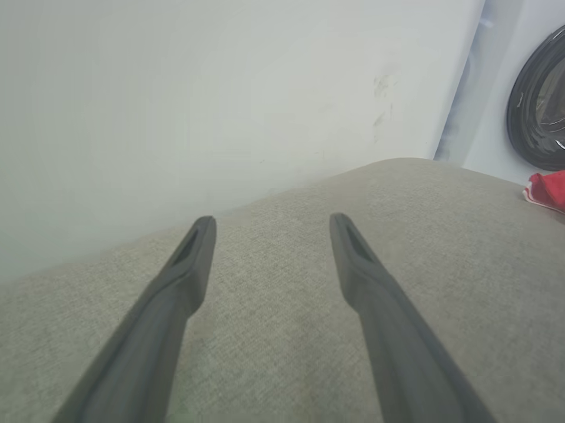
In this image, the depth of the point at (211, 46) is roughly 35.3 cm.
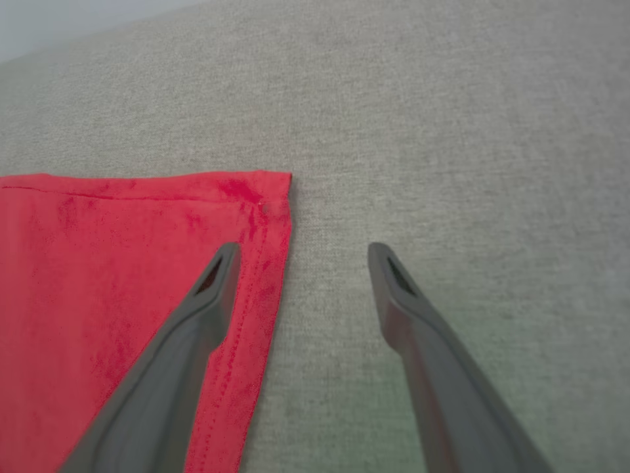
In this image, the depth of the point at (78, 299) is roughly 14.5 cm.
